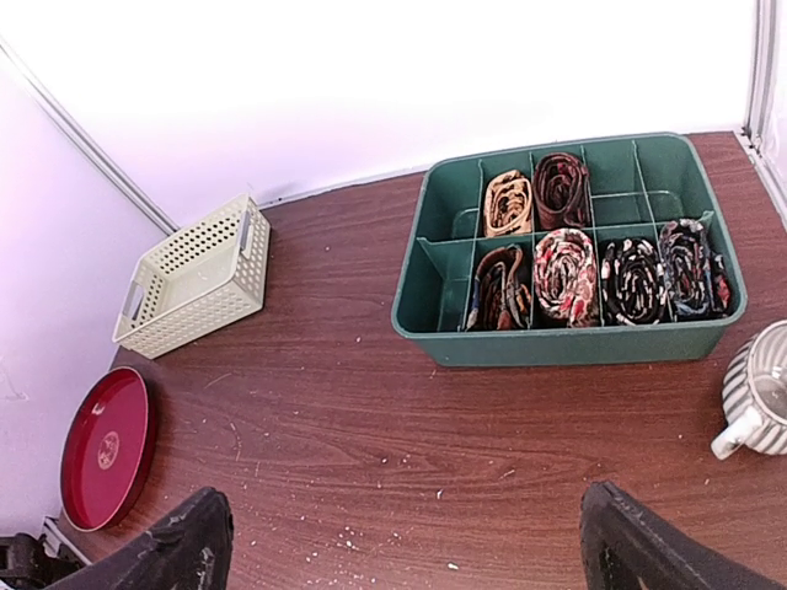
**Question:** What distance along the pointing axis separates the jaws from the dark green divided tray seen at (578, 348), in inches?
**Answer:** About 8.6 inches.

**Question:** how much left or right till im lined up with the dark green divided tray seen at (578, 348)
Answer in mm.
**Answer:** That's 148 millimetres right.

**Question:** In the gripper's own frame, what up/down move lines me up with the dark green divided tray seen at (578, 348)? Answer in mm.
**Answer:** It's 85 millimetres down.

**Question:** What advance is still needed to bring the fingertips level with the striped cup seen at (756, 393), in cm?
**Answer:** 10.5 centimetres from the fingertips.

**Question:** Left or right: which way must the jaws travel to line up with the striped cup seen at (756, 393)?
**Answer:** Hmm, right.

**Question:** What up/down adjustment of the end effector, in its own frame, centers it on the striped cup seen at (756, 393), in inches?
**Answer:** Move the gripper 2.5 inches down.

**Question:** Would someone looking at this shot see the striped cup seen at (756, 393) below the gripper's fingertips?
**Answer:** No.

